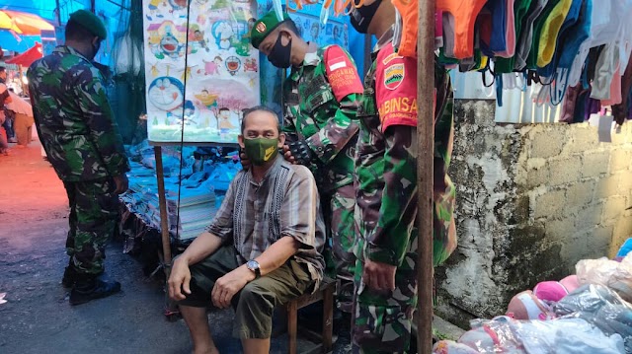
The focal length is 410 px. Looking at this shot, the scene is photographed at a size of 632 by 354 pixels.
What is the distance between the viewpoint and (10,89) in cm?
1258

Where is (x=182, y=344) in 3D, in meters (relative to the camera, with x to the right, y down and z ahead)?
(-0.86, 1.08, 2.64)

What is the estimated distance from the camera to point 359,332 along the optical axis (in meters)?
1.81

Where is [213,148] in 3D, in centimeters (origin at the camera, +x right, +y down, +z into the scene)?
(-100, -28, 403)

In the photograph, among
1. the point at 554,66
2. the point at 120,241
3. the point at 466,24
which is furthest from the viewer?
the point at 120,241

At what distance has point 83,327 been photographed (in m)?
2.87

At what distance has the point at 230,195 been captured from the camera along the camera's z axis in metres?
2.54

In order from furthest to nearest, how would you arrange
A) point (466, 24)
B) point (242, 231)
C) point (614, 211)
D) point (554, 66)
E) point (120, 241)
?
point (120, 241) > point (614, 211) > point (242, 231) > point (554, 66) > point (466, 24)

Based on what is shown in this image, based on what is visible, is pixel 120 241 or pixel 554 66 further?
pixel 120 241

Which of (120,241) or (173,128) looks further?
(120,241)

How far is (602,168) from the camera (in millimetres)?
3318

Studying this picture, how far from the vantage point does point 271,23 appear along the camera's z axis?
101 inches

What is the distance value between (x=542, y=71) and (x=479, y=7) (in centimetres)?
66

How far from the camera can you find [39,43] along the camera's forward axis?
923 centimetres

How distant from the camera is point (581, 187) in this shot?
3127mm

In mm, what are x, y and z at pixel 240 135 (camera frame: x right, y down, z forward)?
(-433, -238, 2359)

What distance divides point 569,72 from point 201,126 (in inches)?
77.4

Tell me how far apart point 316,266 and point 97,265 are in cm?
197

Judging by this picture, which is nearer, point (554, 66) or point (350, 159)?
point (554, 66)

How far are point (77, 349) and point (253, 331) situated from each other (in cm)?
139

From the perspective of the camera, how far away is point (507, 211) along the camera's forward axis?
2643mm

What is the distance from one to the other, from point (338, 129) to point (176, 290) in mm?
1299

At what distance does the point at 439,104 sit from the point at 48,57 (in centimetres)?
287
